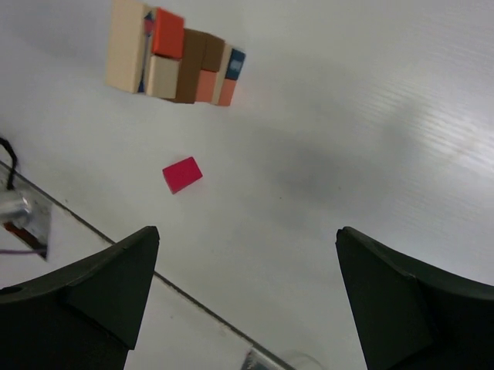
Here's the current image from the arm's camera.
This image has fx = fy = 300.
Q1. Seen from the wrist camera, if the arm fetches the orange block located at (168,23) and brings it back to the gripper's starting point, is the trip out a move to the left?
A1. yes

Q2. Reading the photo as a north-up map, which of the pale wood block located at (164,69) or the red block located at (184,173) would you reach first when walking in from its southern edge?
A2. the red block

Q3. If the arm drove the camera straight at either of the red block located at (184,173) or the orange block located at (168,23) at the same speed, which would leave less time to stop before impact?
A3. the orange block

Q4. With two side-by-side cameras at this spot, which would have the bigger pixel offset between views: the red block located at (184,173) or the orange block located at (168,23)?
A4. the orange block

